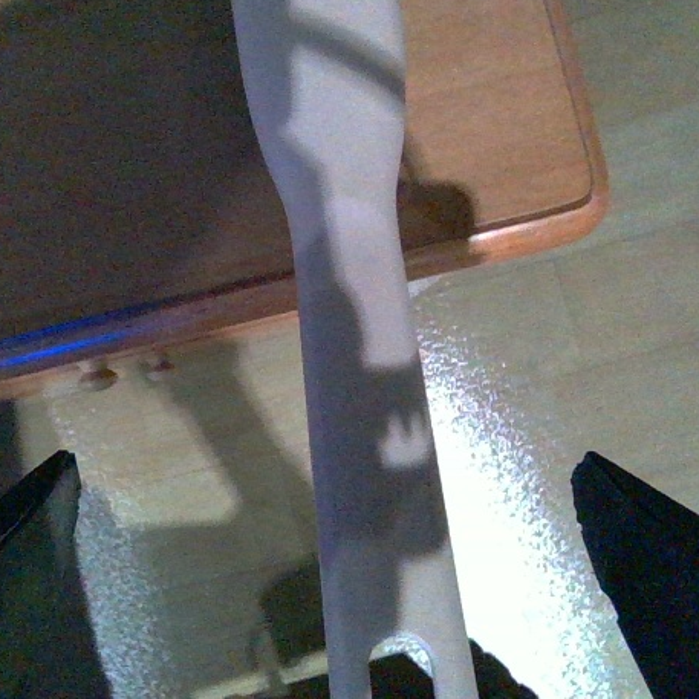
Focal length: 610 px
(1) Tell me whether the wooden nightstand at [14, 117] sits left of the fingers. (yes/no)
Solution: yes
(2) my fingertips and the pale brush handle at [340, 271], less than 0.89 inches apart? (yes/no)
Solution: no
(3) Distance the end effector must still advance to draw level with the wooden nightstand at [14, 117]? Report lengths in inches. A rough figure will do. Just the number.
Solution: 5
(4) wrist cam says up or down from the gripper axis for the wooden nightstand at [14, 117]?
Solution: up
